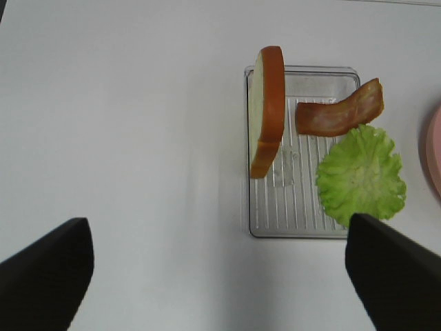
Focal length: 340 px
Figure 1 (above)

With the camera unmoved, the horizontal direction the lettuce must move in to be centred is left.
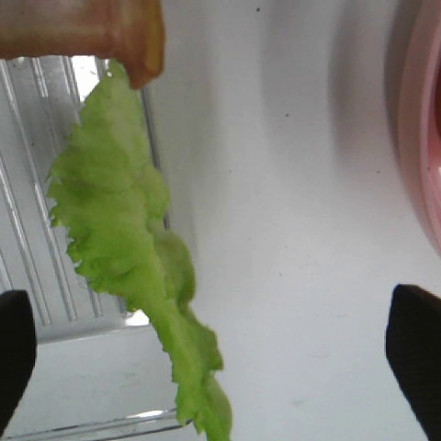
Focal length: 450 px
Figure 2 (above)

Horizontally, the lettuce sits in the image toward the left.
